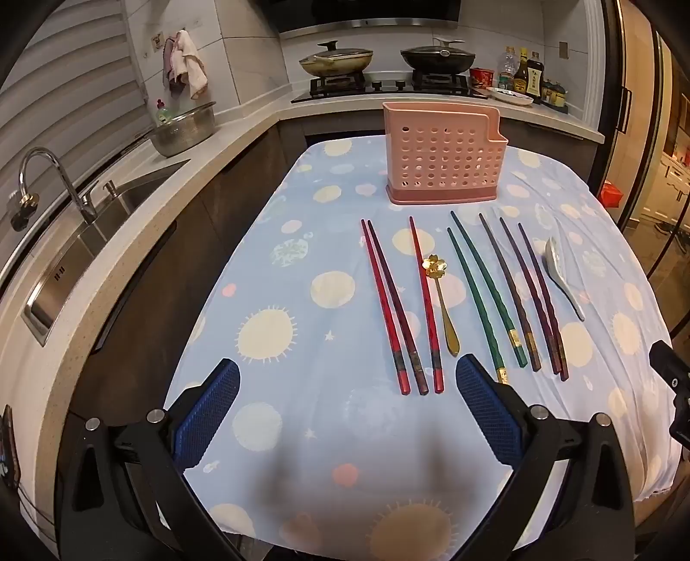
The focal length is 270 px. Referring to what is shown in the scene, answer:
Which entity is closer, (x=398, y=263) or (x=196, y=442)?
(x=196, y=442)

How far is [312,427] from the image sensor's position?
195 mm

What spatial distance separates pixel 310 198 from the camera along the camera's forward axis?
0.42 meters

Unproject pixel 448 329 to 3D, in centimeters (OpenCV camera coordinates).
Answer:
(10.0, 4.8, 24.0)

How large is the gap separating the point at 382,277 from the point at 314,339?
10.2 centimetres

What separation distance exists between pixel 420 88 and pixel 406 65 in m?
0.40

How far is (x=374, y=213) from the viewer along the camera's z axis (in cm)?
37.2

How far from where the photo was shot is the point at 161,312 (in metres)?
0.42

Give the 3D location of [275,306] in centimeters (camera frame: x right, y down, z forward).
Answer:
(-7.6, 2.9, 28.4)

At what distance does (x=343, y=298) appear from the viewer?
280 millimetres

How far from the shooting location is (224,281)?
1.054 ft

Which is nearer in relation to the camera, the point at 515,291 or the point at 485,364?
the point at 485,364

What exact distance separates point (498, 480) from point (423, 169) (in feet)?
1.23

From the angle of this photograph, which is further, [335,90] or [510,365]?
[335,90]

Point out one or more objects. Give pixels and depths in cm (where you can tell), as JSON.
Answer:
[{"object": "gold flower spoon", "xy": [442, 302], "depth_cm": 26.1}, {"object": "pink perforated utensil holder", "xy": [444, 158], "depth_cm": 32.6}, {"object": "sink", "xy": [84, 228]}, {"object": "white ceramic spoon", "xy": [557, 272], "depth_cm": 25.0}]

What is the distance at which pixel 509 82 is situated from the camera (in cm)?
83.3

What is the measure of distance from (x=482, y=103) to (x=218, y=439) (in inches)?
41.57

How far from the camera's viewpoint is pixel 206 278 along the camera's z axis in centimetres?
56.2
